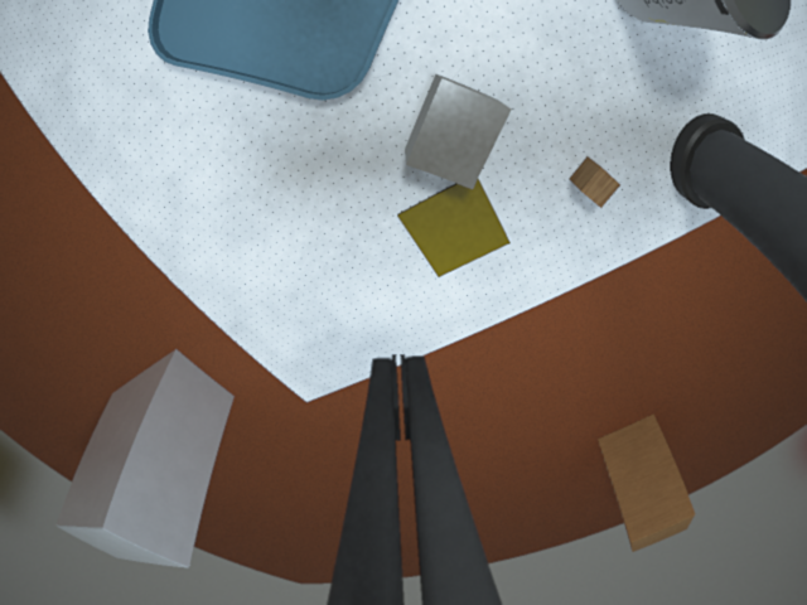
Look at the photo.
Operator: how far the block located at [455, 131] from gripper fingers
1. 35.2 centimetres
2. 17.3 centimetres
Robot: 2
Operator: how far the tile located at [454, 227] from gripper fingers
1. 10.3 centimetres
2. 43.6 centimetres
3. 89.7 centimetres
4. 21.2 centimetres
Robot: 4
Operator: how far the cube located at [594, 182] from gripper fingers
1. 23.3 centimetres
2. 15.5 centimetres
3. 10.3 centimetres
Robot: 1
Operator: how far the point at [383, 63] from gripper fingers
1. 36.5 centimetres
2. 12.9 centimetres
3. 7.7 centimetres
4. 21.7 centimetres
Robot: 4
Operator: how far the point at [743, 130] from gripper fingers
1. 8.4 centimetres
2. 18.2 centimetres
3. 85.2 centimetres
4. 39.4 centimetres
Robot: 4
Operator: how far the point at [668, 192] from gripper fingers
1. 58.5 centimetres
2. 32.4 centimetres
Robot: 2
